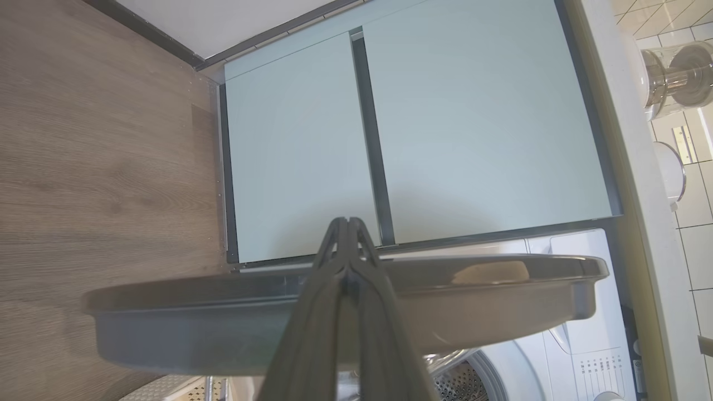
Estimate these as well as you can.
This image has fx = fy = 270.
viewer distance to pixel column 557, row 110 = 47.7 centimeters
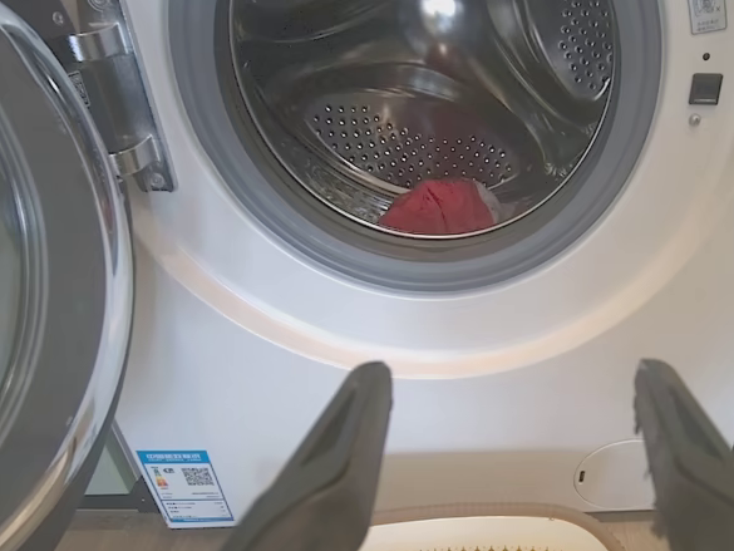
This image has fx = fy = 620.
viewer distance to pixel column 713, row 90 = 40.0 centimeters
